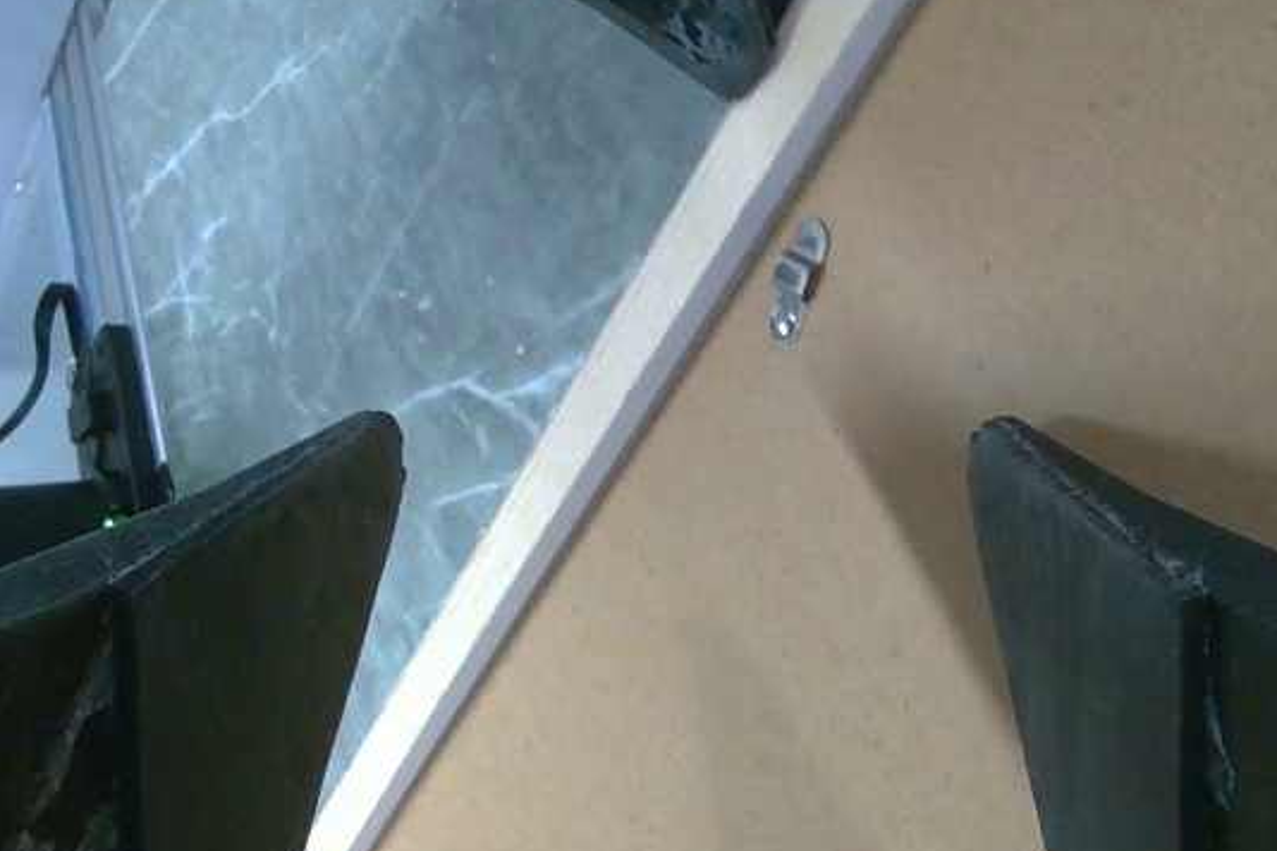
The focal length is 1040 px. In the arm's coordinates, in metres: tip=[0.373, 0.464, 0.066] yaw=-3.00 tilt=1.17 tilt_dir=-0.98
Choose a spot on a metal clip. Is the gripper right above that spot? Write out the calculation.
Metal clip: pixel (799, 264)
Where the gripper would land: (851, 436)
Offset right in the image ≈ -0.010 m
Offset up in the image ≈ 0.031 m
Image right, in the arm's axes = (cos(yaw), sin(yaw)) = (cos(-3.00), sin(-3.00)) = (-0.990, -0.141)
Image up, in the arm's axes = (-sin(yaw), cos(yaw)) = (0.141, -0.990)
Move = offset right · image right + offset up · image up = -0.010 · (-0.990, -0.141) + 0.031 · (0.141, -0.990) = (0.014, -0.029) m
Target = tip + move = (0.373, 0.464) + (0.014, -0.029) = (0.387, 0.435) m
Length of the move = √(0.014² + (-0.029)²) = 0.032 m
Lined up (within 0.02 m)? 0.032 ≥ 0.02, so no
